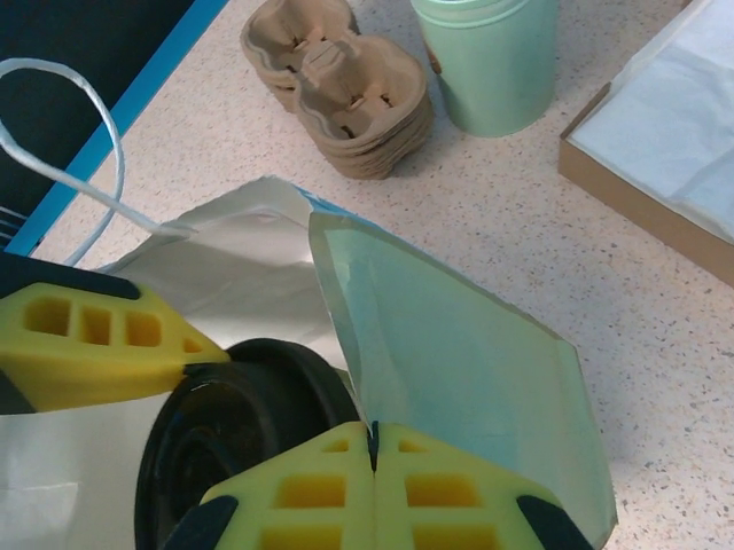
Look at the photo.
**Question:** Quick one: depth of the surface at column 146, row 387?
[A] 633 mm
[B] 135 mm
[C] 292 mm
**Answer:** [B] 135 mm

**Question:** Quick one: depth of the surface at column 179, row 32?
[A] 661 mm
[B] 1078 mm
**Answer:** [A] 661 mm

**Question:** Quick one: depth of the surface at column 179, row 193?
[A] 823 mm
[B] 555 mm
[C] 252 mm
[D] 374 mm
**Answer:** [B] 555 mm

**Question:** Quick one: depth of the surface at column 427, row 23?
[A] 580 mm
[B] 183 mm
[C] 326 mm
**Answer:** [C] 326 mm

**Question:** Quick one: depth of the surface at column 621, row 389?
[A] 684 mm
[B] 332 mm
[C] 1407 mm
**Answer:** [B] 332 mm

